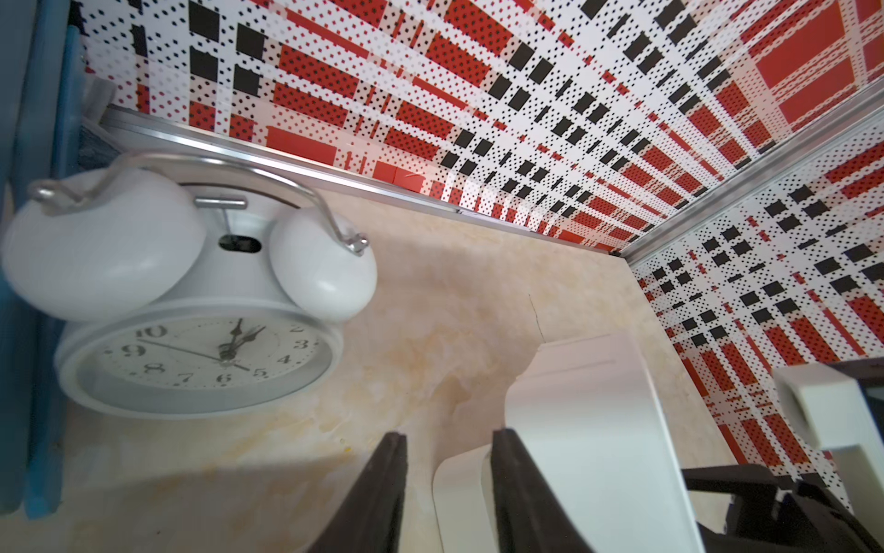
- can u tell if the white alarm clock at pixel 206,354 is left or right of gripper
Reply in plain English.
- Confirmed: left.
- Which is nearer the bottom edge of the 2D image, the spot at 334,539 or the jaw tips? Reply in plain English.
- The spot at 334,539 is closer to the bottom edge than the jaw tips.
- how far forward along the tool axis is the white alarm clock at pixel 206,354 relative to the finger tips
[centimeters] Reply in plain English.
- The white alarm clock at pixel 206,354 is 5 cm ahead.
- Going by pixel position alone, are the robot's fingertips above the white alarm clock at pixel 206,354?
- No.
